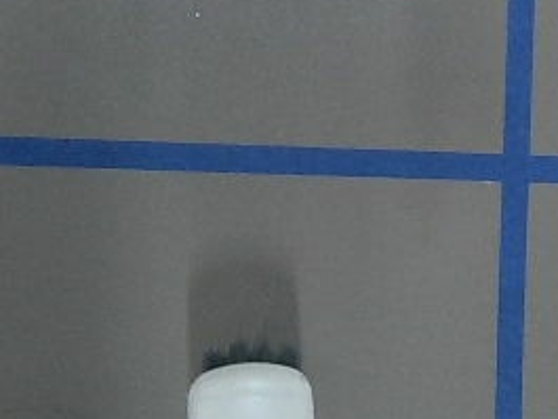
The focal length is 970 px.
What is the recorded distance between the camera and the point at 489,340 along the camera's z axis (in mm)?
347

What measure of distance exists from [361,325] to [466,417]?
5.1cm

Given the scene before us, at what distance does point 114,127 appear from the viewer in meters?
0.34

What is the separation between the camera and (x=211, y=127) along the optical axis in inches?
13.56

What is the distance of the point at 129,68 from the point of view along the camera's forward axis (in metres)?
0.34

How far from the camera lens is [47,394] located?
1.112 feet

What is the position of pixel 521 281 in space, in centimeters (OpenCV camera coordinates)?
(8.8, 2.6, 34.8)

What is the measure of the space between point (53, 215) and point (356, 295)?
109mm

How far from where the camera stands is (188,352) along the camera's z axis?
1.121ft

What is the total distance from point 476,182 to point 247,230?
0.08 metres

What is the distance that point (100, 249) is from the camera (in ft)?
1.12

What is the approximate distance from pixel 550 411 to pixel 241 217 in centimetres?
13.2

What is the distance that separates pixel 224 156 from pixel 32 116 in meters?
0.07

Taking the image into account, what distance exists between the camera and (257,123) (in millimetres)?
345

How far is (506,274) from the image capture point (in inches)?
13.69

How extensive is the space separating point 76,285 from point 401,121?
0.13 meters

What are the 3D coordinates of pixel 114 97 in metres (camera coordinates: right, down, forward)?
(-0.057, -0.039, 0.343)

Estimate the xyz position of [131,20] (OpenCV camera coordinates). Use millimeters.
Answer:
(-51, -66, 344)
